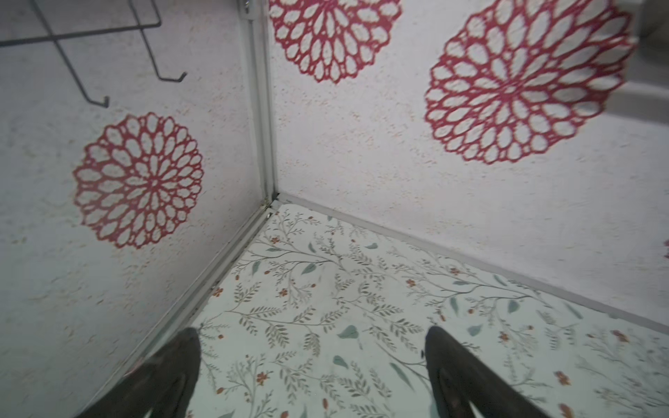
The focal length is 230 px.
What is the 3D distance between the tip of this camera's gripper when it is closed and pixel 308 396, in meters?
0.263

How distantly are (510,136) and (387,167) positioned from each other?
0.186 m

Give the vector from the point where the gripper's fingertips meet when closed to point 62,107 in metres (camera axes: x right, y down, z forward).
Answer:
(-0.225, -0.135, 0.116)

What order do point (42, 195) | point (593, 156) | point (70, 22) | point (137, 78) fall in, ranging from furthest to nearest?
1. point (593, 156)
2. point (137, 78)
3. point (42, 195)
4. point (70, 22)

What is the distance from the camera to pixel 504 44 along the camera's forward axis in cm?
29.4

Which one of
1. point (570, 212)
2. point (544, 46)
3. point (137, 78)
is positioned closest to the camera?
point (137, 78)

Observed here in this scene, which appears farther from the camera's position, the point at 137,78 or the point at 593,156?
the point at 593,156

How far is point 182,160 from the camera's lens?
346mm

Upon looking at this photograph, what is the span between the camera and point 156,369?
64 millimetres

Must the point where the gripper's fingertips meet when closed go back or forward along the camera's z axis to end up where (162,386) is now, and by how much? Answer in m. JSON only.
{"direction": "back", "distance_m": 0.032}

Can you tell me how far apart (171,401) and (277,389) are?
27.7cm

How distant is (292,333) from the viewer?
0.344 m

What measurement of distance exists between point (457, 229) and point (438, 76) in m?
0.273

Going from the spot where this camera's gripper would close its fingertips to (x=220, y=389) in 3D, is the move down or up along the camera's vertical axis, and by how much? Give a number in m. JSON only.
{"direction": "down", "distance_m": 0.164}

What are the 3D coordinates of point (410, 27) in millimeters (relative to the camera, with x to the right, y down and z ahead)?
(131, -229, 319)

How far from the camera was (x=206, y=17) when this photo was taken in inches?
12.36

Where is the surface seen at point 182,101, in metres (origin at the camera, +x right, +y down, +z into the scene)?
(-0.179, -0.134, 0.319)

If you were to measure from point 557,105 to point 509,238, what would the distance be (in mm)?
222

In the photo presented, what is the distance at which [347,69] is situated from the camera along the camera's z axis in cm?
38.0

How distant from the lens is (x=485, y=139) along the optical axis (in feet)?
1.180

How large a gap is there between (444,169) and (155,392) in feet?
1.485

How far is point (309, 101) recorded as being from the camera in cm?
43.6

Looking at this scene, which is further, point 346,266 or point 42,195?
point 346,266

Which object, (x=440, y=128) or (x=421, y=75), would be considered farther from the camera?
(x=440, y=128)

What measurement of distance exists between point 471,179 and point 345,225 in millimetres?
240

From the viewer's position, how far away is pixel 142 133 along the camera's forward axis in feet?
0.928

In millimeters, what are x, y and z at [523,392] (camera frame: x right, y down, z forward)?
(274, 227, 307)
